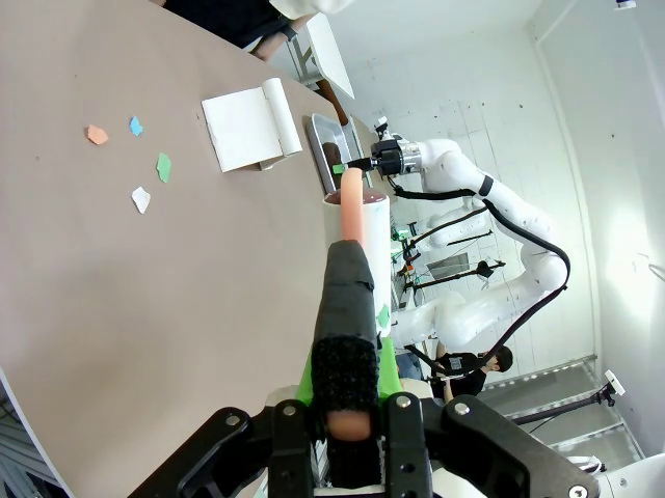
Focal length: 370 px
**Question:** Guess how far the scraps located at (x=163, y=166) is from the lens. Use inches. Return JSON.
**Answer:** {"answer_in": 13.8}

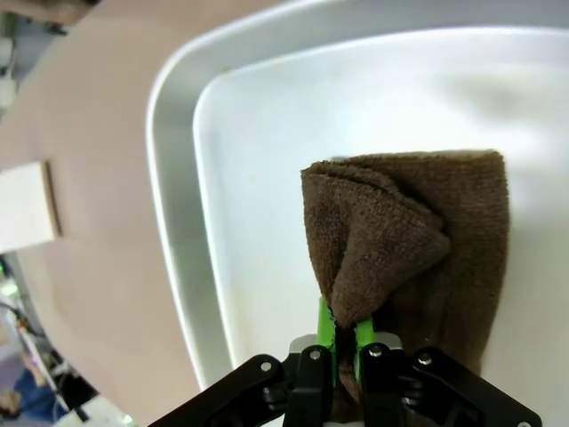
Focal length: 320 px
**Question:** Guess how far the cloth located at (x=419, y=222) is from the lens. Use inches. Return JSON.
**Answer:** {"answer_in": 4.2}

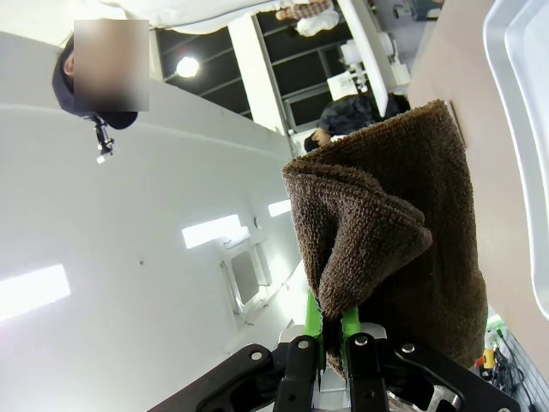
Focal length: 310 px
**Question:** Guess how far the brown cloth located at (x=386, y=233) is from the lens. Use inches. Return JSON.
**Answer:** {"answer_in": 4.1}

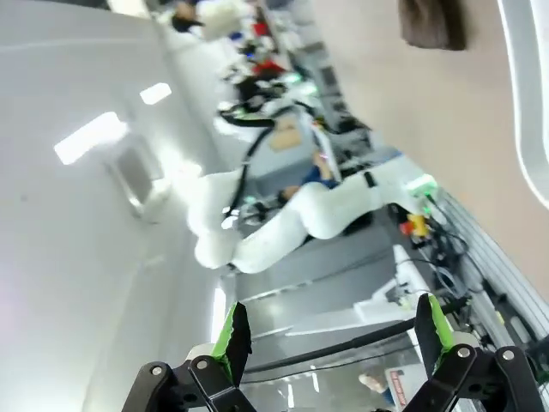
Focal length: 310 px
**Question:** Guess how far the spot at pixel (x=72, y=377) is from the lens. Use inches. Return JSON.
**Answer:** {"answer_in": 52.5}

